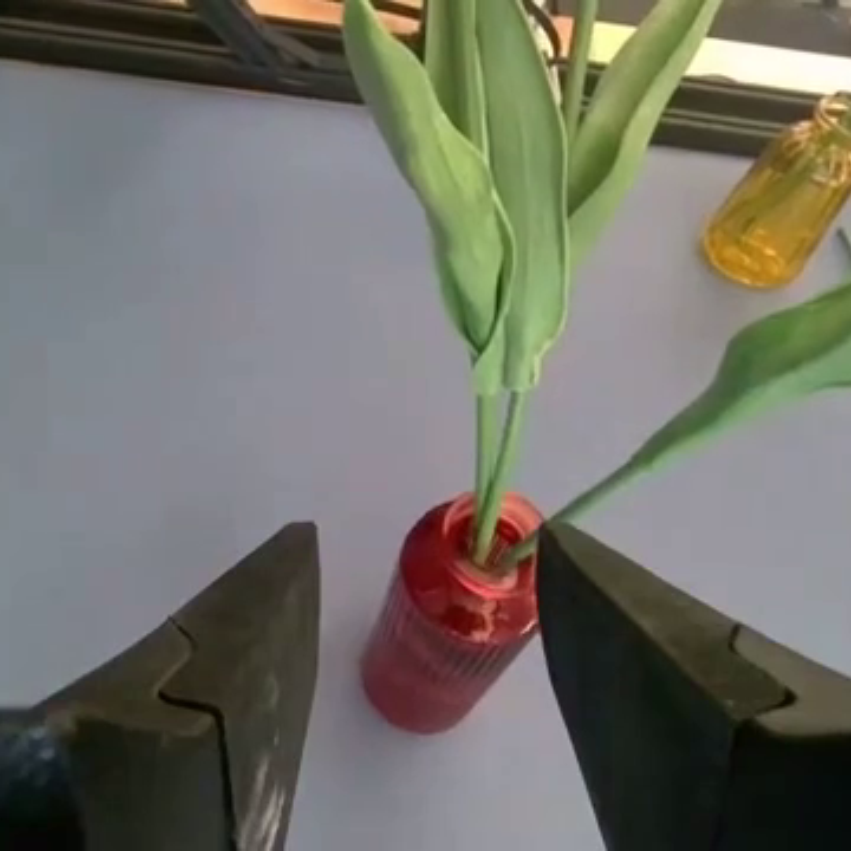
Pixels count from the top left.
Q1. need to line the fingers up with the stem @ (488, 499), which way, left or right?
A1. right

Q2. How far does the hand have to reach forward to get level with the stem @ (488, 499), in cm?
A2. 9.6

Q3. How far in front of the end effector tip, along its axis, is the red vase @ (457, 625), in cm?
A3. 9.6

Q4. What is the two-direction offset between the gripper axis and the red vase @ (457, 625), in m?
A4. 0.018 to the right and 0.078 down

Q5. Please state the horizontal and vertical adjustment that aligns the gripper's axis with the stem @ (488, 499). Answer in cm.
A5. 2.5 to the right and 3.6 down

